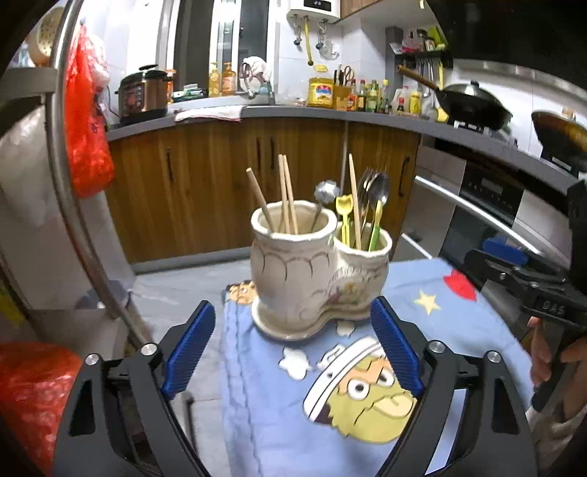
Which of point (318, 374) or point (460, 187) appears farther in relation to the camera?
point (460, 187)

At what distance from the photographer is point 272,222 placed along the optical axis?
0.226 metres

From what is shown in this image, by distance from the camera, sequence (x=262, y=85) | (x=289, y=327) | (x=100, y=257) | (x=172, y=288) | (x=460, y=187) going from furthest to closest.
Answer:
(x=262, y=85) > (x=172, y=288) > (x=100, y=257) > (x=460, y=187) > (x=289, y=327)

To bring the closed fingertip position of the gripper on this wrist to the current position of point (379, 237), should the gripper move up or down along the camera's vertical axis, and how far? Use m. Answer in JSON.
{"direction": "up", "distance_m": 0.041}

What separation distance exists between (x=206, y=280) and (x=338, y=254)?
3.272 feet

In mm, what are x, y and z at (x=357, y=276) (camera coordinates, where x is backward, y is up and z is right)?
(-246, -38, 71)

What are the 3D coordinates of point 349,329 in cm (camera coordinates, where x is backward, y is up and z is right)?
(-28.7, -11.9, 7.6)

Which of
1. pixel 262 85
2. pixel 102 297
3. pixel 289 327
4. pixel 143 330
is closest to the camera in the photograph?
pixel 289 327

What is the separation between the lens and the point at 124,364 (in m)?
0.058

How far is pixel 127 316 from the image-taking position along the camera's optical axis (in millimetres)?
334

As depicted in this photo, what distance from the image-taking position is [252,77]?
102.4 cm

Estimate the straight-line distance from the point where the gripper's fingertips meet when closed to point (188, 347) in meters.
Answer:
0.069

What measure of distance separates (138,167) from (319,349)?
1.012m

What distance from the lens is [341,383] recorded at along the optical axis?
8.61 inches

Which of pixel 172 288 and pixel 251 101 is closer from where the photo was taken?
pixel 172 288

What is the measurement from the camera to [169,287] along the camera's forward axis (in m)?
1.027

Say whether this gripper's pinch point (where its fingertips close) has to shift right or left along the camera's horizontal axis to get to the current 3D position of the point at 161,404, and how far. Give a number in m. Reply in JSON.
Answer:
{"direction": "left", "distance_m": 0.038}

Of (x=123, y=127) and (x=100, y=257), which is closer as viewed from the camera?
(x=123, y=127)

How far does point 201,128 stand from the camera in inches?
32.03

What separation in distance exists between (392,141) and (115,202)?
4.070ft

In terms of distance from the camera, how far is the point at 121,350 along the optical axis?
0.924 feet

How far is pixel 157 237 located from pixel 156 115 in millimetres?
608

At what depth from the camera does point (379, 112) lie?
1.159 meters

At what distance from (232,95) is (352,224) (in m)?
1.416

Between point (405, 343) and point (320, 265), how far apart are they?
0.142 meters

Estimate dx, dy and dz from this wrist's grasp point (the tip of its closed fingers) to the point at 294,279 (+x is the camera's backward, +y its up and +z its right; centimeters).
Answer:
(-7.9, 0.0, 0.1)

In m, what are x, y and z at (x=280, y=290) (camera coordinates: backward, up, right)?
(-0.216, -0.046, -0.013)
